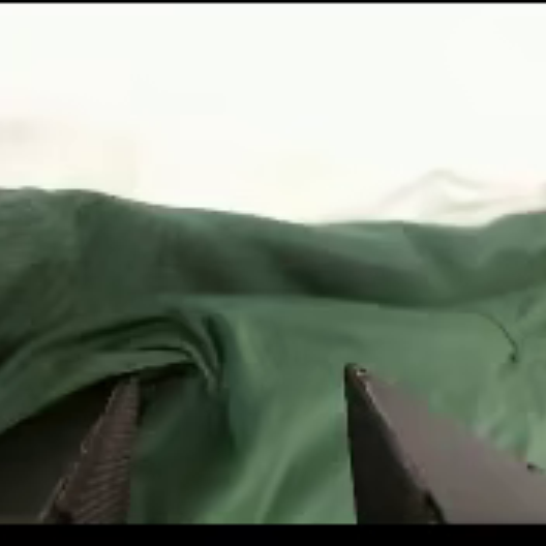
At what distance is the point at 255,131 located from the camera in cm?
21.3

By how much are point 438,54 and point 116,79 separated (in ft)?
0.396

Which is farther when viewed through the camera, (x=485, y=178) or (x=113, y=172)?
(x=485, y=178)

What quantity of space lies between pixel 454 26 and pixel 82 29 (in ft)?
0.443

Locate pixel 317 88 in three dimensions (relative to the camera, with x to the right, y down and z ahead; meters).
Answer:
(0.013, -0.055, 0.222)

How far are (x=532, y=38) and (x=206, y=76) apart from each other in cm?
14.7

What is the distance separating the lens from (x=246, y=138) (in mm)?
212

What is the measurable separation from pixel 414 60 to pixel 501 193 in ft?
0.276

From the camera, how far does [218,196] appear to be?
21.3 centimetres

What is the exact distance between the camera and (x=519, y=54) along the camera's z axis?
0.280 m

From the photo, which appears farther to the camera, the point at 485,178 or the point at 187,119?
the point at 485,178

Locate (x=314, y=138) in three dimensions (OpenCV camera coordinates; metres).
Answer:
(0.013, -0.041, 0.229)

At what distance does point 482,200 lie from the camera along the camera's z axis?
29.7cm

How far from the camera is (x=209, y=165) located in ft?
0.679

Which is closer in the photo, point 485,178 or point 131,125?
point 131,125

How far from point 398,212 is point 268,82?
0.080m

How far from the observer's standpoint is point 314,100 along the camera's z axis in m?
0.224

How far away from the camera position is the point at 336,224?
0.816 ft

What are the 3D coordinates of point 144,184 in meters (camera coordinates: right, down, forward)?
(-0.034, -0.023, 0.195)

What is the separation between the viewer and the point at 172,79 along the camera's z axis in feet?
0.623

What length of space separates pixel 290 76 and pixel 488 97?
9.8 centimetres
